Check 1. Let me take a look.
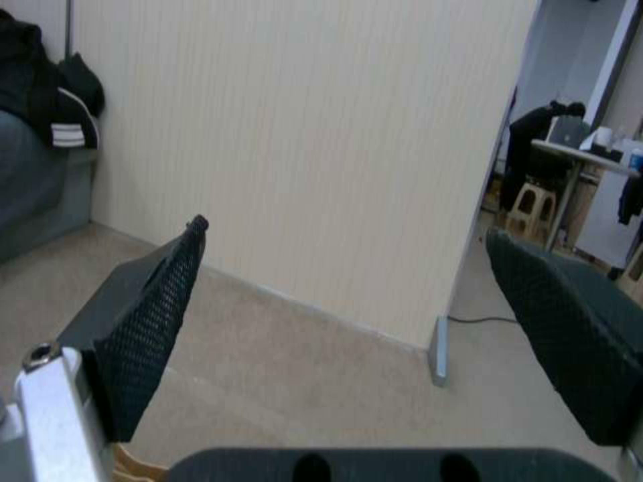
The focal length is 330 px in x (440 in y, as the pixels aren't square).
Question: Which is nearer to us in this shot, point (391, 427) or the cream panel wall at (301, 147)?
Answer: Point (391, 427)

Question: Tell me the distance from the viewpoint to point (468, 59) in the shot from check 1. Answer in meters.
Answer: 0.915 m

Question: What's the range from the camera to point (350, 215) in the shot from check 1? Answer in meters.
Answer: 1.045 m

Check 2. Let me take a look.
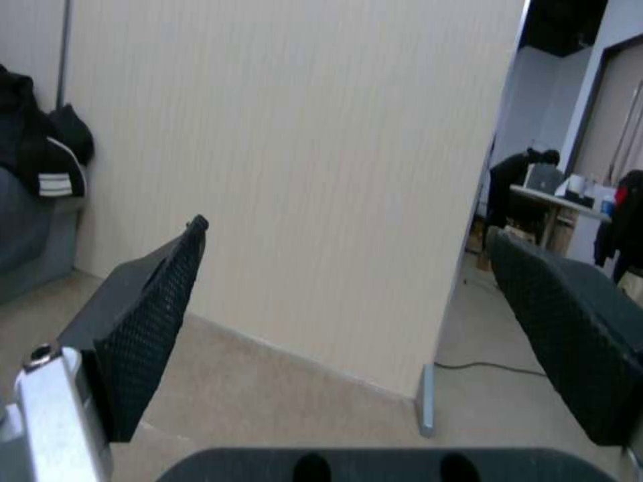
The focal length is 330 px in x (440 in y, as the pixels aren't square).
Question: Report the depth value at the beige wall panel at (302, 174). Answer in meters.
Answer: 1.028 m

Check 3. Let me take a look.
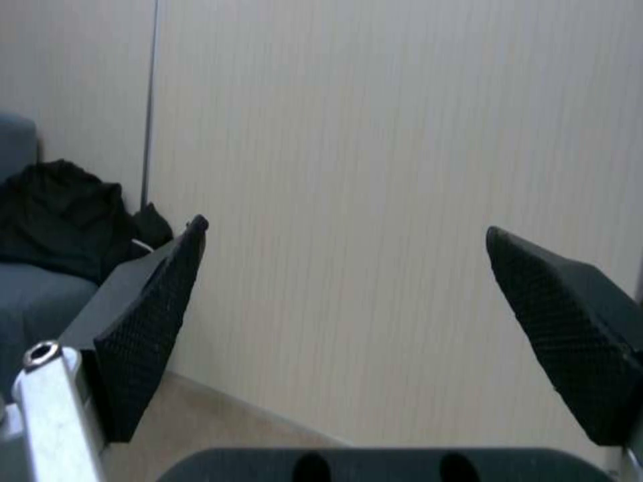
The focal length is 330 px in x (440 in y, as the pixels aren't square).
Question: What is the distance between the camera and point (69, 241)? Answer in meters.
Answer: 0.843 m

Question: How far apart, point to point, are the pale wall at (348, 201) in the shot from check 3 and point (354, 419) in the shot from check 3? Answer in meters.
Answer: 0.458 m

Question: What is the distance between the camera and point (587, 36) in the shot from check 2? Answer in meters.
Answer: 5.757 m

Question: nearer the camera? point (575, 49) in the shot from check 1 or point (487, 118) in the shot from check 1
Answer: Point (487, 118) in the shot from check 1

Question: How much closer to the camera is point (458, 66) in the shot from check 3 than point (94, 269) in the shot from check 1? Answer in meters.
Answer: 0.147 m

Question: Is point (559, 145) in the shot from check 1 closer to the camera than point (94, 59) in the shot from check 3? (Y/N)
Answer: N

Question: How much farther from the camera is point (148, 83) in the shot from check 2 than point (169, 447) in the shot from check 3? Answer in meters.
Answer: 0.207 m

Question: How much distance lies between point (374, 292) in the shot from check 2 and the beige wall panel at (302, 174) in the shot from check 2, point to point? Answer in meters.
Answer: 0.365 m

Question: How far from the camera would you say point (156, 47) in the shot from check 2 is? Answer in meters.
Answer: 1.001 m

